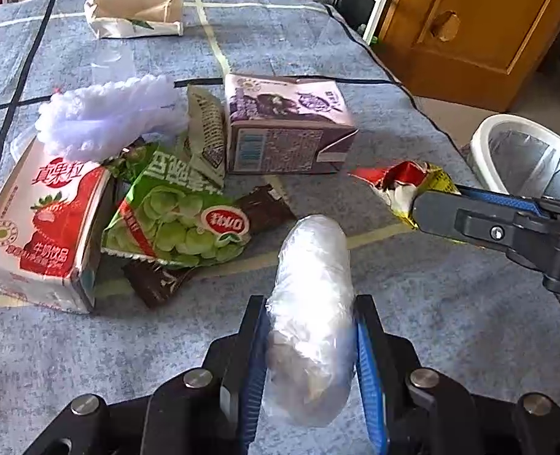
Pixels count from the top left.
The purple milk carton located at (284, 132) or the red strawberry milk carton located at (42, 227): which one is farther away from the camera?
The purple milk carton, I'd say.

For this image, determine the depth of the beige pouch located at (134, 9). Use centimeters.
27.9 cm from the camera.

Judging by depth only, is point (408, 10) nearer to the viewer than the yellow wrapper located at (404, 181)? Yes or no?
No

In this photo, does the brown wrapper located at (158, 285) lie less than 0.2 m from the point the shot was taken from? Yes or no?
Yes

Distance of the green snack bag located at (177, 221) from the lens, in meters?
Around 0.151 m.

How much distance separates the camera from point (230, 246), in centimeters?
The depth is 16.4 cm.

